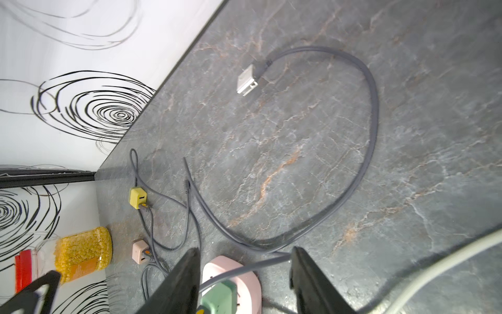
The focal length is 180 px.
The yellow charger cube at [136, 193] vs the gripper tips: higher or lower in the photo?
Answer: higher
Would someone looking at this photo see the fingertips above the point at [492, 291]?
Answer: yes
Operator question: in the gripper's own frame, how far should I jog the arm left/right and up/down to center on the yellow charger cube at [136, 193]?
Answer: left: 28.1 cm, down: 19.0 cm
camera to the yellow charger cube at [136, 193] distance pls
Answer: about 44.7 cm
